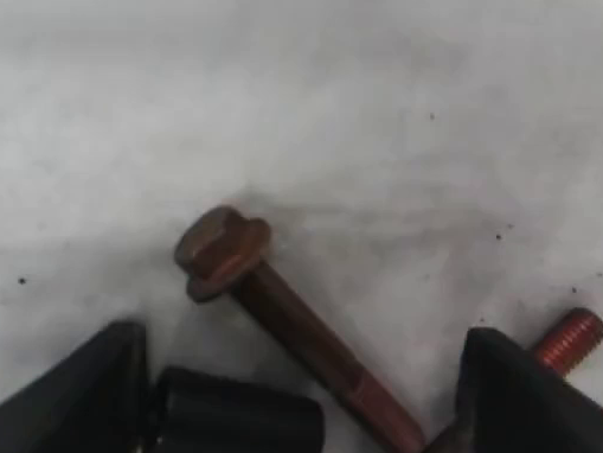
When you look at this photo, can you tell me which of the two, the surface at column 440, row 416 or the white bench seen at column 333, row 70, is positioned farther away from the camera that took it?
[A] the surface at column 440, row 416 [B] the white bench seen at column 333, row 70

[A] the surface at column 440, row 416

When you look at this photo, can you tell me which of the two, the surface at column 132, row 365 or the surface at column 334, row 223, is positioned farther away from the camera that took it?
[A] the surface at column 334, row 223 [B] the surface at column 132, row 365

[A] the surface at column 334, row 223

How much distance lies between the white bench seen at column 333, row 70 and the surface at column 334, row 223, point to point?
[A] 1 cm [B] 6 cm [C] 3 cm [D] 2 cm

[C] 3 cm

